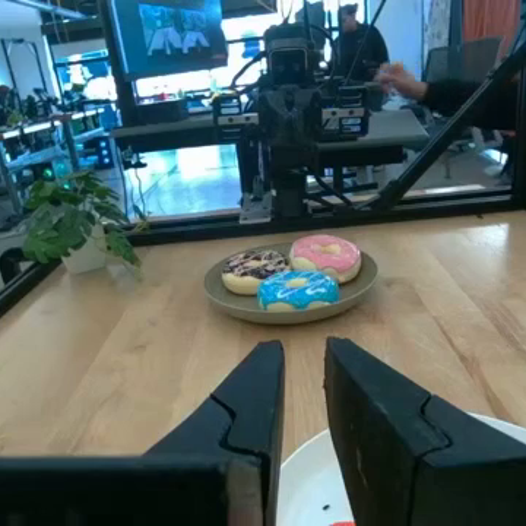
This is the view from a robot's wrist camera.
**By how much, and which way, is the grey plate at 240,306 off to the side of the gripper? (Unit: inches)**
left by 1.0 in

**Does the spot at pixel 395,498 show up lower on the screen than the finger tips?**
yes

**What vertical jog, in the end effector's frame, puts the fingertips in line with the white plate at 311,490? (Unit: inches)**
down by 6.2 in

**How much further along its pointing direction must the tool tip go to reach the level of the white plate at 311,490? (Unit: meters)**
0.115 m

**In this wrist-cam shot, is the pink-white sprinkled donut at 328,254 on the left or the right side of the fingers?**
right

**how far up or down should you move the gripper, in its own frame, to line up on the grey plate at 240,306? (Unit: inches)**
down by 5.9 in

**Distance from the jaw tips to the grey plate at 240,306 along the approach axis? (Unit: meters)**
0.352 m

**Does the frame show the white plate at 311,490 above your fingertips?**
no

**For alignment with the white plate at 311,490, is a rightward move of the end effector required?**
yes

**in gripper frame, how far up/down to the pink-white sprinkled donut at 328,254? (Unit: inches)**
down by 4.2 in

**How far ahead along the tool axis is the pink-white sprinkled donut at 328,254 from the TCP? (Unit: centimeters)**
38.8 cm

